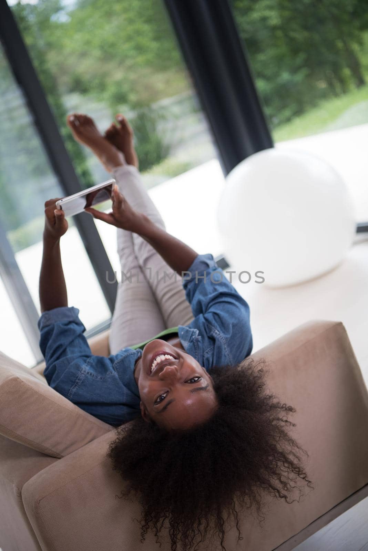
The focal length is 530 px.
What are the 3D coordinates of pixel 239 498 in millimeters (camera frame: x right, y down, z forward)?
(127, 510, 1223)

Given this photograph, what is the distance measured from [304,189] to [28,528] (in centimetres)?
218

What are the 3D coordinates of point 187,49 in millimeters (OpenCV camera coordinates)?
(28, -1606, 3789)

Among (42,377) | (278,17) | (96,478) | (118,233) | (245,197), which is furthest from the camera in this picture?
(278,17)

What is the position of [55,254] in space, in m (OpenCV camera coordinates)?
(-0.43, -0.07, 1.80)

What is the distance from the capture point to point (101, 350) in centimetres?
217

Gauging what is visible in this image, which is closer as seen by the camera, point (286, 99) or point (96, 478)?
point (96, 478)

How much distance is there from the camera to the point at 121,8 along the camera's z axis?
353 cm

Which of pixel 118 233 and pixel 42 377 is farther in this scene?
pixel 118 233

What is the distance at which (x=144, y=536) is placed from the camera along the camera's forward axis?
121 centimetres

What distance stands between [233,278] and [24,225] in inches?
56.8

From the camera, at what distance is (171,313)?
2156mm

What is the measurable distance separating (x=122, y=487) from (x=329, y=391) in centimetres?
60

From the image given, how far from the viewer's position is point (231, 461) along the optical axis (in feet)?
3.85

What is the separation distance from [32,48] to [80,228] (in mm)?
1107

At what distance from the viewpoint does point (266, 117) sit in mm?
3828

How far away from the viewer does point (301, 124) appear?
366 centimetres

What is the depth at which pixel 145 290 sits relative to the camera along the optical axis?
2.23 m

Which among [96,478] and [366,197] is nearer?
[96,478]

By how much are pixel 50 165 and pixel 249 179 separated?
3.93 ft

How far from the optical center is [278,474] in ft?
4.02

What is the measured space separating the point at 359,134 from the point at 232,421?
266cm

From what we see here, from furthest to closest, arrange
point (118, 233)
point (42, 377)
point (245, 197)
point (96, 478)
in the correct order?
point (245, 197), point (118, 233), point (42, 377), point (96, 478)
